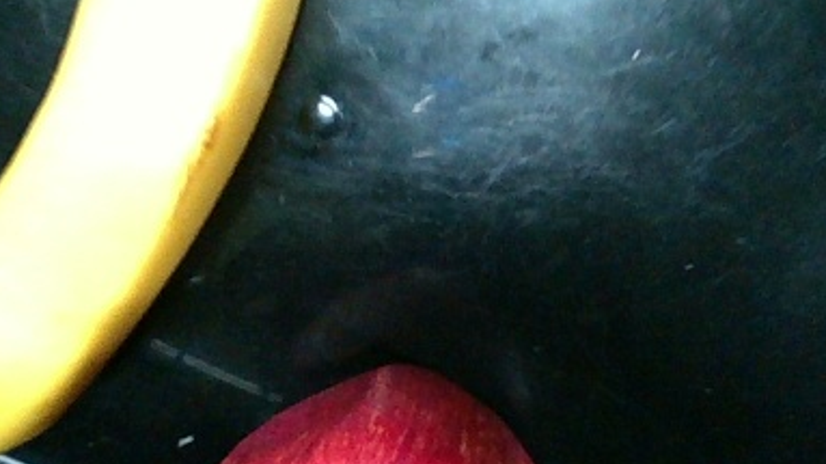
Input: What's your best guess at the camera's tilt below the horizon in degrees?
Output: 77°.
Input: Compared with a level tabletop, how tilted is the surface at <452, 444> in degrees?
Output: 86°.
